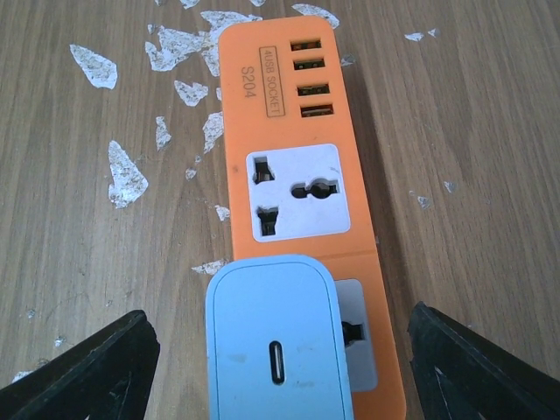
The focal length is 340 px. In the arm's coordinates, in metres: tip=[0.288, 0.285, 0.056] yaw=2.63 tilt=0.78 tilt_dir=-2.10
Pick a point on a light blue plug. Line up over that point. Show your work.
Light blue plug: pixel (275, 341)
Going straight down, the gripper lands at: (283, 328)
Error right in the image: about -0.002 m
Error up in the image: about -0.002 m
Image right, in the arm's axes = (cos(yaw), sin(yaw)) = (cos(2.63), sin(2.63)) = (-0.872, 0.490)
Image up, in the arm's axes = (-sin(yaw), cos(yaw)) = (-0.490, -0.872)
Move = error right * image right + error up * image up = -0.002 * (-0.872, 0.490) + (-0.002) * (-0.490, -0.872) = (0.003, 0.001) m
Target = tip + move = (0.288, 0.285) + (0.003, 0.001) = (0.291, 0.286) m
Distance to move = sqrt(0.003^2 + 0.001^2) = 0.003 m
Lined up already (within 0.02 m)? 0.003 < 0.02, so yes
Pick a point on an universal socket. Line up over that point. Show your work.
Universal socket: pixel (306, 192)
Going straight down, the gripper lands at: (283, 328)
Error right in the image: about 0.009 m
Error up in the image: about 0.047 m
Image right, in the arm's axes = (cos(yaw), sin(yaw)) = (cos(2.63), sin(2.63)) = (-0.872, 0.490)
Image up, in the arm's axes = (-sin(yaw), cos(yaw)) = (-0.490, -0.872)
Move = error right * image right + error up * image up = 0.009 * (-0.872, 0.490) + 0.047 * (-0.490, -0.872) = (-0.031, -0.037) m
Target = tip + move = (0.288, 0.285) + (-0.031, -0.037) = (0.257, 0.248) m
Distance to move = sqrt((-0.031)^2 + (-0.037)^2) = 0.048 m
Lined up already (within 0.02 m)? 0.048 >= 0.02, so no
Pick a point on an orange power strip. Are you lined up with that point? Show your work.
Orange power strip: pixel (284, 102)
Going straight down, the gripper lands at: (283, 328)
Error right in the image: about 0.002 m
Error up in the image: about 0.082 m
Image right, in the arm's axes = (cos(yaw), sin(yaw)) = (cos(2.63), sin(2.63)) = (-0.872, 0.490)
Image up, in the arm's axes = (-sin(yaw), cos(yaw)) = (-0.490, -0.872)
Move = error right * image right + error up * image up = 0.002 * (-0.872, 0.490) + 0.082 * (-0.490, -0.872) = (-0.042, -0.071) m
Target = tip + move = (0.288, 0.285) + (-0.042, -0.071) = (0.246, 0.214) m
Distance to move = sqrt((-0.042)^2 + (-0.071)^2) = 0.082 m
Lined up (within 0.02 m)? 0.082 >= 0.02, so no
